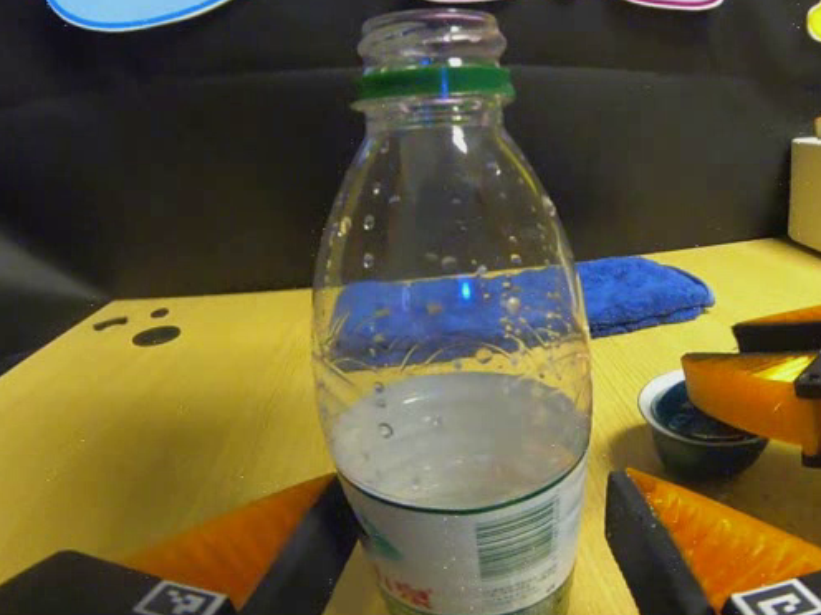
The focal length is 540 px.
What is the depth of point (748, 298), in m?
0.486
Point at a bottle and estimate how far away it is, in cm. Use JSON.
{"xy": [449, 306], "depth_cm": 9.8}
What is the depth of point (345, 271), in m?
0.101
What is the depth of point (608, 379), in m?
0.363
